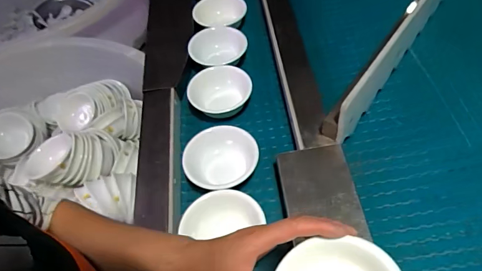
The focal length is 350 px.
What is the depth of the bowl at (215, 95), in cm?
63.3
